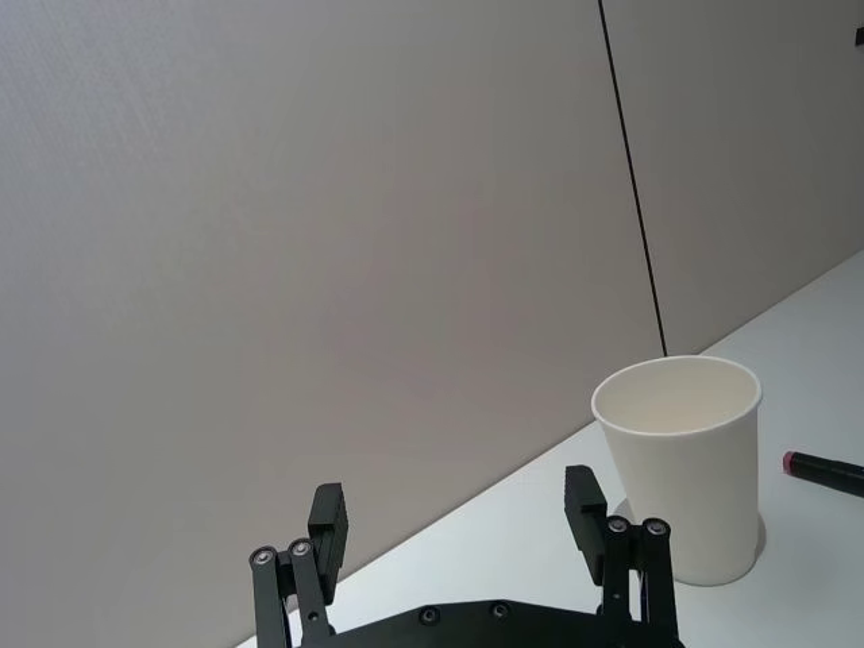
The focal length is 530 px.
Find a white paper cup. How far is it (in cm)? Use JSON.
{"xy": [677, 415], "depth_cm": 33.0}
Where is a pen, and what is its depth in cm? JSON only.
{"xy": [841, 475], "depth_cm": 32.7}
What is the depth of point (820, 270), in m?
0.65
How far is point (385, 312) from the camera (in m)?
0.38
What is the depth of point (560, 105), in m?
0.43
